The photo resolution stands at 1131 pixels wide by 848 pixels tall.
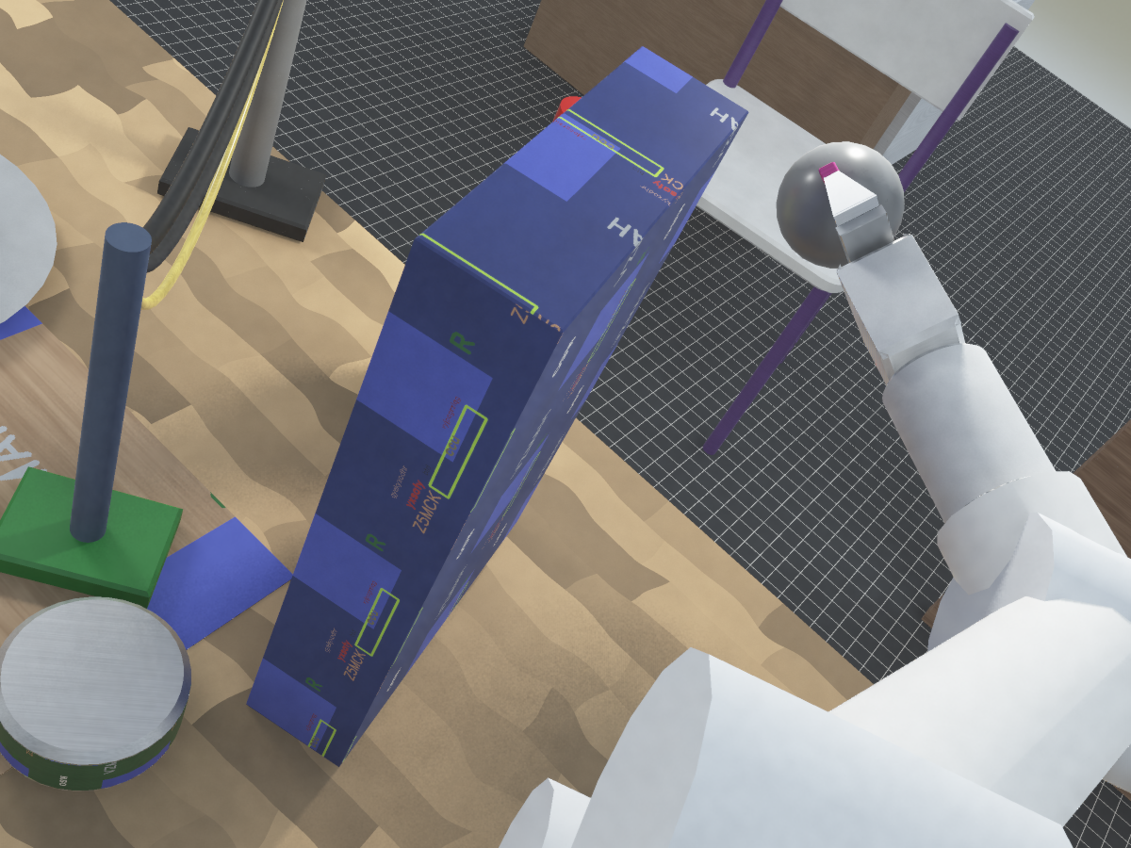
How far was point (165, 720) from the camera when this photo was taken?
1.710 ft

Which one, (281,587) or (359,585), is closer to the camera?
(359,585)

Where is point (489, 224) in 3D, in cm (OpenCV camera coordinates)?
(-2.5, -6.7, 38.6)

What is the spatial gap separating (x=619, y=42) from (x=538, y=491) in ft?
7.505

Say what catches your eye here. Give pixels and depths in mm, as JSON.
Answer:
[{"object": "can", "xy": [90, 693], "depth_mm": 516}]

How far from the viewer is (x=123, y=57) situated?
88.2 centimetres

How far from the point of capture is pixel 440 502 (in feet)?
1.420

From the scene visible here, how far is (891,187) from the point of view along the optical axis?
0.594 m

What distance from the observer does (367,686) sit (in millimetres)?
523

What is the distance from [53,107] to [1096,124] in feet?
13.568

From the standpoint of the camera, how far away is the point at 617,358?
2.303 m

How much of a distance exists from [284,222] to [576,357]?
42.2cm

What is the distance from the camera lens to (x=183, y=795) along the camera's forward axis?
537mm

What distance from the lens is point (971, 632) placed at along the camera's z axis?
0.398m

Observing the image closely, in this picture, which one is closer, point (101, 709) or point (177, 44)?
point (101, 709)

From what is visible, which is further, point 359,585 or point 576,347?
point 359,585

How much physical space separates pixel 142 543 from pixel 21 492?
2.59 inches

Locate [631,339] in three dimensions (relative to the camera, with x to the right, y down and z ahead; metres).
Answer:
(0.133, -0.172, 2.358)
